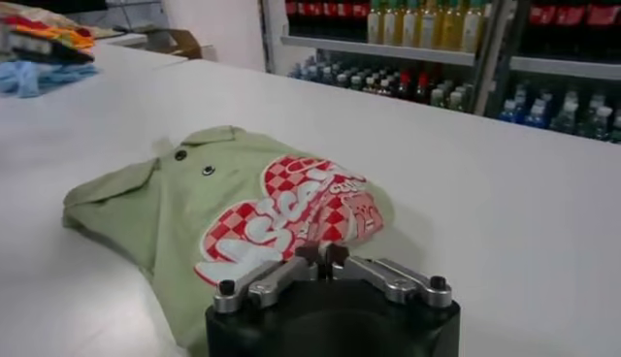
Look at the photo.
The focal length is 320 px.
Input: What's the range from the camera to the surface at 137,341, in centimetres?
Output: 22.5 centimetres
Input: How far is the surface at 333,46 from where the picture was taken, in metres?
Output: 1.361 metres
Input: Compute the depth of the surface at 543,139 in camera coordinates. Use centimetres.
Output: 42.2 centimetres
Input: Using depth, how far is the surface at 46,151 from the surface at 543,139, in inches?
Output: 27.9 inches
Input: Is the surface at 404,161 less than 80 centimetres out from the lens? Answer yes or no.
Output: yes
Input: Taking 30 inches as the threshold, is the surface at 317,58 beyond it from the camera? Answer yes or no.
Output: yes
